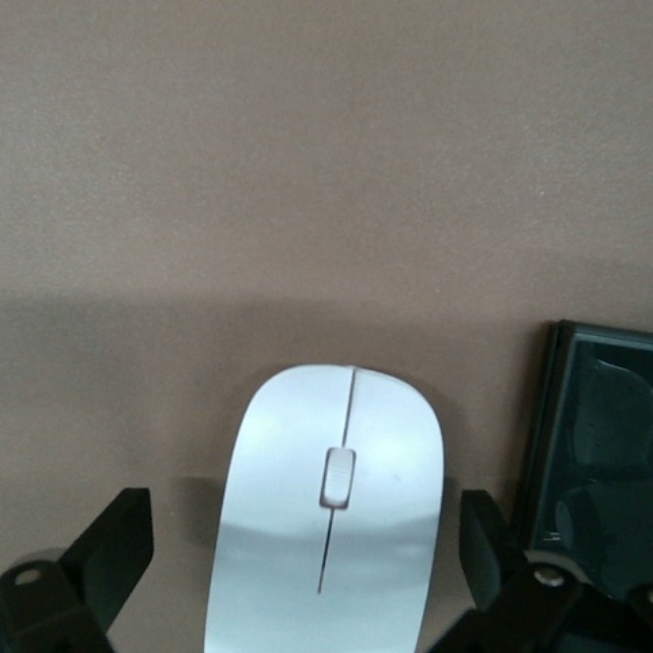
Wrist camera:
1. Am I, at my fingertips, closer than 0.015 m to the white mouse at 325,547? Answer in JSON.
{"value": false}
